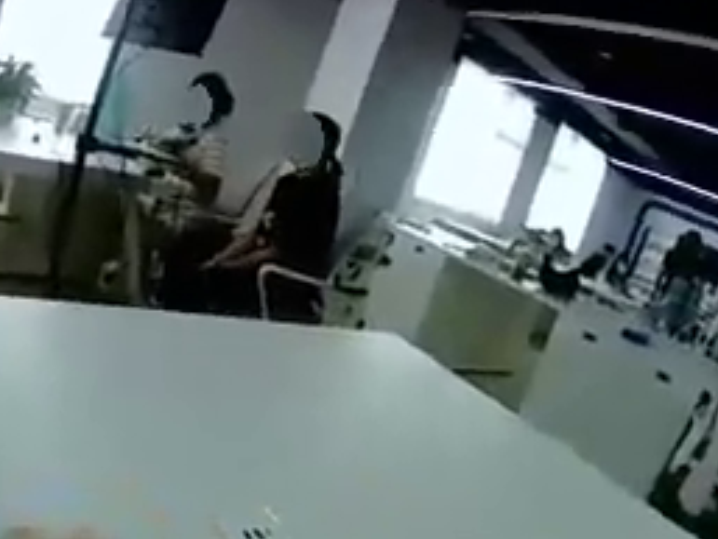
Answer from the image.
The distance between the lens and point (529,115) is 532.2 cm.
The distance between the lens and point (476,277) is 315.8 cm.
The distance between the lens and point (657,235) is 498.4 cm.
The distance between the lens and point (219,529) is 42.4 cm.
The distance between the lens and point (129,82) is 188.1 cm.
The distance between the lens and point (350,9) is 426.9 cm.
